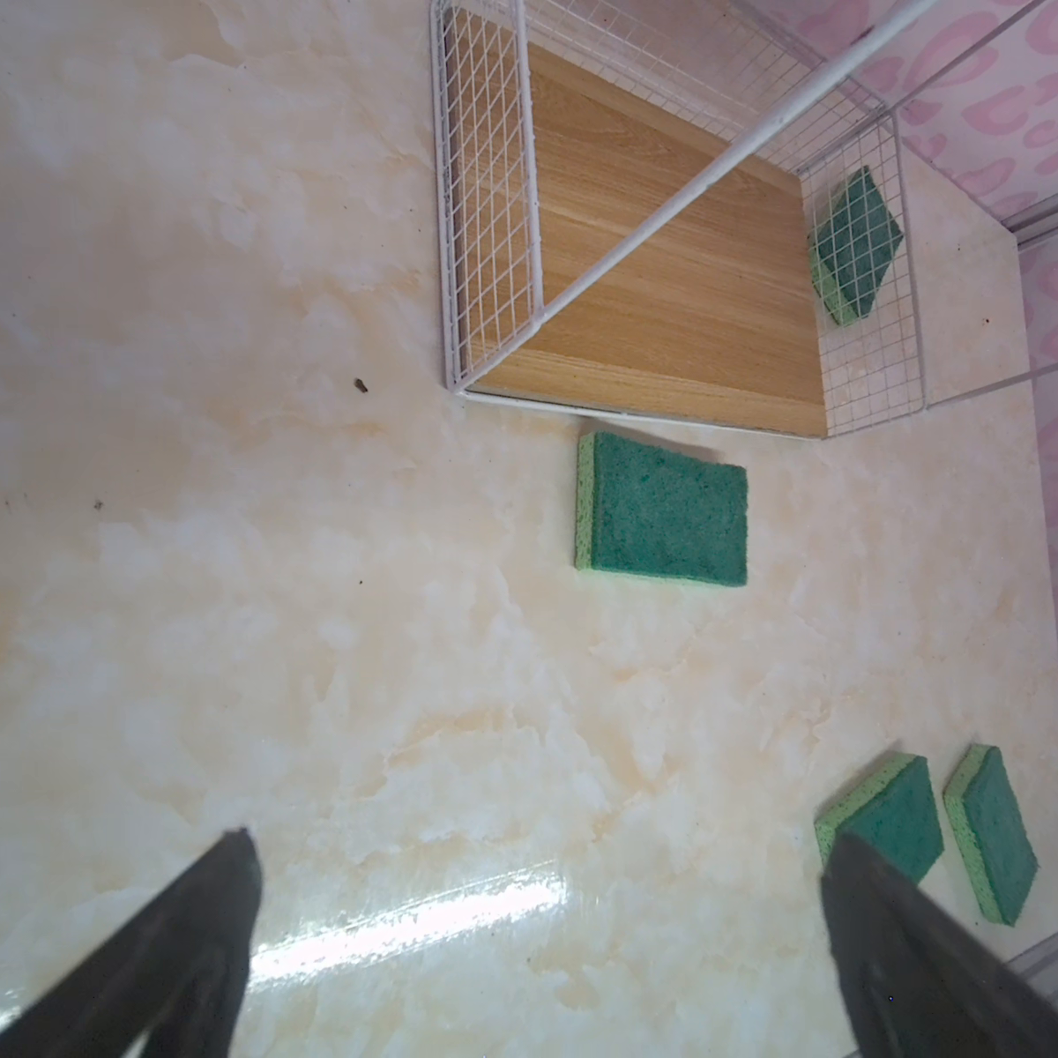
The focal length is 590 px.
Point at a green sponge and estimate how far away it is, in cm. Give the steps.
Location: (660, 504)
Edges: (654, 576), (669, 450)
Size in the image = √((669 − 654)² + (576 − 450)²) = 127 px
Physical size ≈ 6.8 cm
Depth = focal length × physical size ÷ size in the image = 590 × 6.8 ÷ 127 = 31.6 cm
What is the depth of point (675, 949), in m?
0.323
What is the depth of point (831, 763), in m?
0.411
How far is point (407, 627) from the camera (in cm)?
26.5
